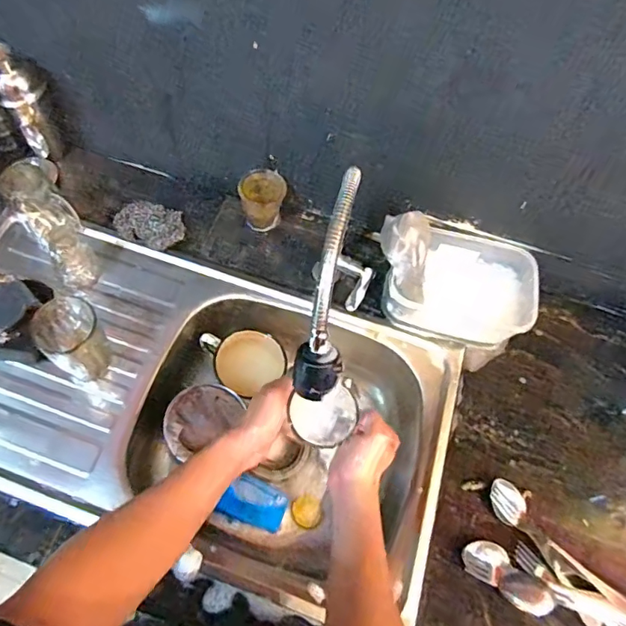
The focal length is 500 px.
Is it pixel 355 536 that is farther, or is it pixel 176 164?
pixel 176 164

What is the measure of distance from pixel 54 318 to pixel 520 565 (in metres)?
0.652

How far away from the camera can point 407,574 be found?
24.04 inches

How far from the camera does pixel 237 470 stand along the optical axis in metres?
0.520

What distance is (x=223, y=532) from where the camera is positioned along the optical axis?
0.698 m

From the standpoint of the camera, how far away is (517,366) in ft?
2.475

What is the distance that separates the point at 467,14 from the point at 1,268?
0.740m

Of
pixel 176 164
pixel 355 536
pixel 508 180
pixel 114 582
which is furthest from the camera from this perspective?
pixel 176 164

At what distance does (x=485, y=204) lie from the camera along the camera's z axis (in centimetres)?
74.2

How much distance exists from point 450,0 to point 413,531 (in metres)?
0.650

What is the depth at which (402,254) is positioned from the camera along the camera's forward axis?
690mm

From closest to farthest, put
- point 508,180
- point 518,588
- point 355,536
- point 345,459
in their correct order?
point 355,536, point 345,459, point 518,588, point 508,180

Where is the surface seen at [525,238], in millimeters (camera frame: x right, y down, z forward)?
(306, -109, 760)

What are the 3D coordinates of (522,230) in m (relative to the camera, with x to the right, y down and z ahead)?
(0.298, -0.119, 0.751)

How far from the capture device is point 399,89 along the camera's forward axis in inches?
26.82

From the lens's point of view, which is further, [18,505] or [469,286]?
[469,286]

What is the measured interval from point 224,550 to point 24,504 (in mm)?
271

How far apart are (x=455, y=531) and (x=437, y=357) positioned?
0.746ft

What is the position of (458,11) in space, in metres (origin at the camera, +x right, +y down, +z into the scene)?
(0.174, -0.367, 0.623)

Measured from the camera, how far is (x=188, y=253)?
77.2 centimetres

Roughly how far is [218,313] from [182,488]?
13.20 inches

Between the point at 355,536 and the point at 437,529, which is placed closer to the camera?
the point at 355,536

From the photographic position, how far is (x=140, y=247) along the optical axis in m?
0.754
